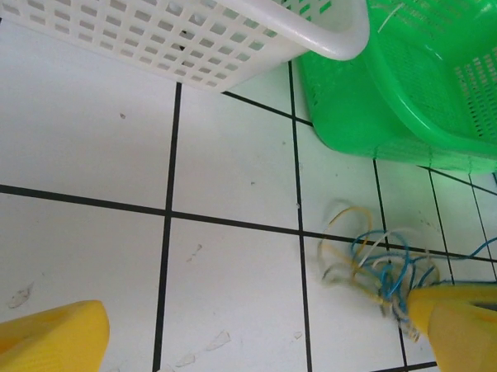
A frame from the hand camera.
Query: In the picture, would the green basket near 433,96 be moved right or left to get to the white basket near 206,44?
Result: left
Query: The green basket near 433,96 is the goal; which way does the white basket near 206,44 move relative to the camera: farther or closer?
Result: farther
